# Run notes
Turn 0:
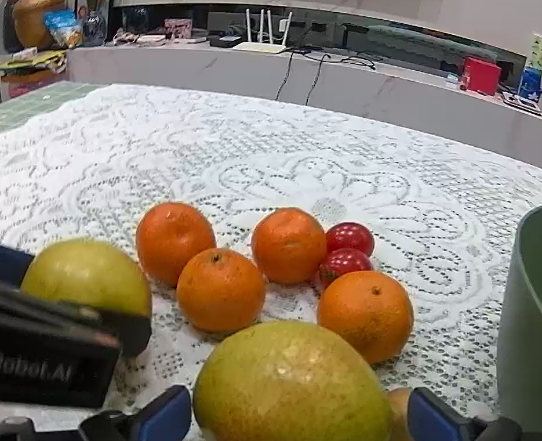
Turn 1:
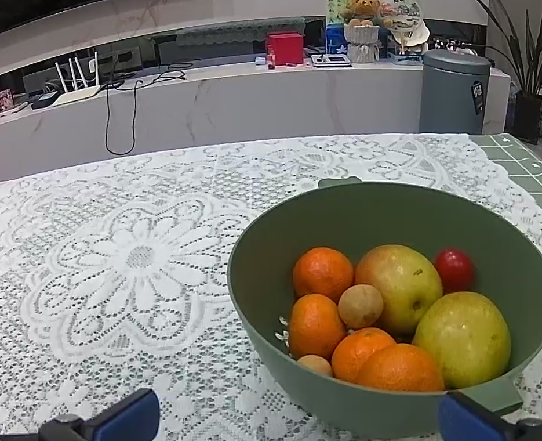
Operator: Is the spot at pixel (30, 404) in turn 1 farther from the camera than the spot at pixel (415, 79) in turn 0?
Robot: No
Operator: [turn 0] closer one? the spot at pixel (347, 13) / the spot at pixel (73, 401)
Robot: The spot at pixel (73, 401)
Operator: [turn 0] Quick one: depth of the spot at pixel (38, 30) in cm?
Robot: About 192.3 cm
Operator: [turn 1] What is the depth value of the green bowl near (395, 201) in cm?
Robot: About 32.3 cm
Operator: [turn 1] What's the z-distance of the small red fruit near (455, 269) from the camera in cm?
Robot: About 28.6 cm
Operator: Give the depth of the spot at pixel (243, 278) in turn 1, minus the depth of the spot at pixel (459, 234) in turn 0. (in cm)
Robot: -6.0 cm
